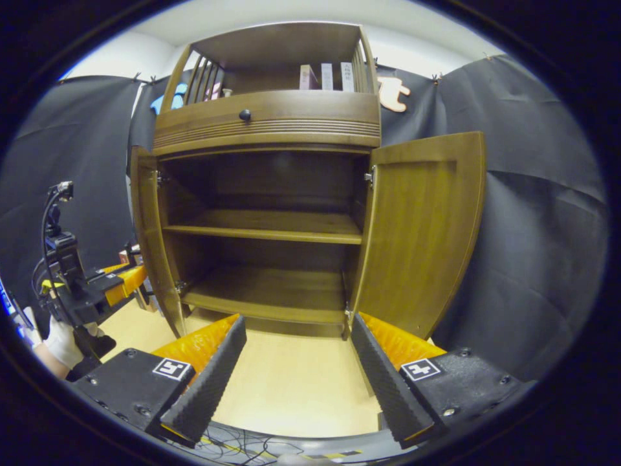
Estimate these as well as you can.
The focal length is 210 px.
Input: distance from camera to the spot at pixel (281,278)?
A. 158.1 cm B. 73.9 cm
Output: B
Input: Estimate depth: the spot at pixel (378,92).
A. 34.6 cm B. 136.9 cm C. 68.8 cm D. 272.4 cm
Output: A
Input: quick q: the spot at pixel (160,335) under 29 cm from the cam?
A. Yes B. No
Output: B
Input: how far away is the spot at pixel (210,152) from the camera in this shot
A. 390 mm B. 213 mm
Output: A
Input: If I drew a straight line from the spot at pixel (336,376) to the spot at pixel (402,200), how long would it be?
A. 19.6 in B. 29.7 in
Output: A
